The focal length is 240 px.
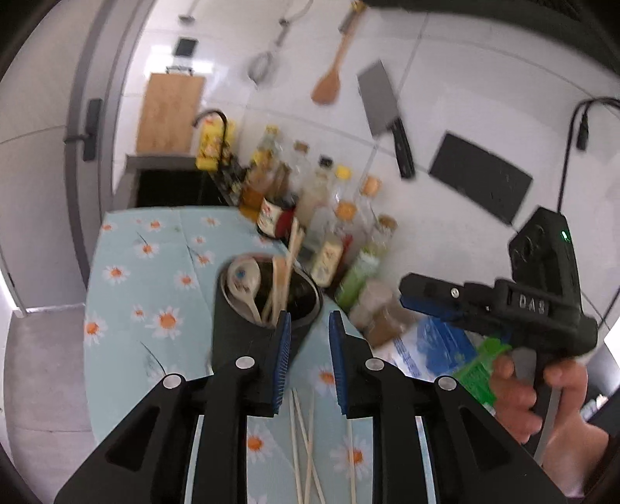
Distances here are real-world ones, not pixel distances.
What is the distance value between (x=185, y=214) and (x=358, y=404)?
0.66 meters

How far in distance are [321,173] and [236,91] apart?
2.466 feet

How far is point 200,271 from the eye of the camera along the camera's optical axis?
43.7cm

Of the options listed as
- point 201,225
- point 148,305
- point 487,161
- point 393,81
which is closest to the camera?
point 487,161

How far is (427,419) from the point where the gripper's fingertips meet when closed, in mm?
83

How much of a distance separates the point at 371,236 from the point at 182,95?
3.132ft

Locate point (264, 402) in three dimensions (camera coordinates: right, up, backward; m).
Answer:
(-0.014, -0.044, -0.063)

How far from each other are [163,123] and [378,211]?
0.94 meters

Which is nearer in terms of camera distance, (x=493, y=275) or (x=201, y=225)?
(x=493, y=275)

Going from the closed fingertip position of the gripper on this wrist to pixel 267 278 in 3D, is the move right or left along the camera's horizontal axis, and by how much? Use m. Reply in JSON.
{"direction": "left", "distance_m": 0.051}

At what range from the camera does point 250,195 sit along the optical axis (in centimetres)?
65.7

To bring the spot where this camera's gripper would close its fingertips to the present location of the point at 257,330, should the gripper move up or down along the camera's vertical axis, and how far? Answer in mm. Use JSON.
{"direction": "down", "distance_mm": 24}

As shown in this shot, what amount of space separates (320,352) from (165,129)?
1.03 meters

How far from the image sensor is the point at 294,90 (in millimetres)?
645

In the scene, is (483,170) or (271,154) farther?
(271,154)

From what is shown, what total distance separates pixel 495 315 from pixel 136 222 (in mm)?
675

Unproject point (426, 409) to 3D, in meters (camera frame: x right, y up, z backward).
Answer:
(0.039, -0.051, -0.062)

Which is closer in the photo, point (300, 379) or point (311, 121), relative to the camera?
point (300, 379)

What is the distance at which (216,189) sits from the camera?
0.82 metres

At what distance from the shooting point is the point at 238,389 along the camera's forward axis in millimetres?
64

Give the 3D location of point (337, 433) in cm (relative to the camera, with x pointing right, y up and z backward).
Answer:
(3.5, -23.6, -26.1)

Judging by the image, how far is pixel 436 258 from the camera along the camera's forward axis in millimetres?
378

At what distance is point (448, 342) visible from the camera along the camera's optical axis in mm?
316

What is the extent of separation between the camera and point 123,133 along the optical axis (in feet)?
2.21

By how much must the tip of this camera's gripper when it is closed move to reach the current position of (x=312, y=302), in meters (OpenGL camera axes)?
(0.001, -0.011, -0.117)

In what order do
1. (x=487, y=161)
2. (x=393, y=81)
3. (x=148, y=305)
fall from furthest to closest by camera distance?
(x=393, y=81) → (x=148, y=305) → (x=487, y=161)

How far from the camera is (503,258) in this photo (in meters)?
0.28
